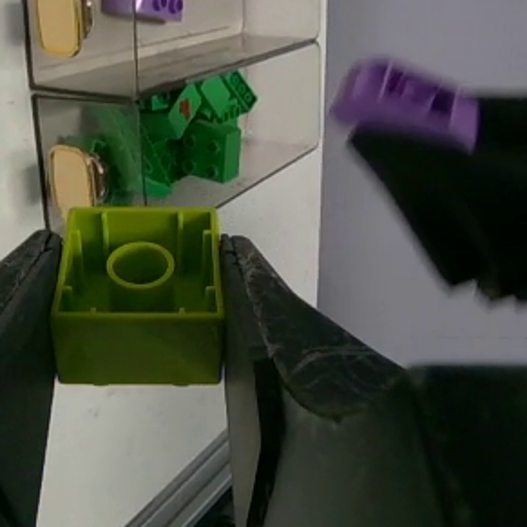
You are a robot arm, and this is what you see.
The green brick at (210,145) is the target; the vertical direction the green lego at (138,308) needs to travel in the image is up.
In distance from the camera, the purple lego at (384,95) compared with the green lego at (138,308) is farther.
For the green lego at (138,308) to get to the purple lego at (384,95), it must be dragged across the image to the right.
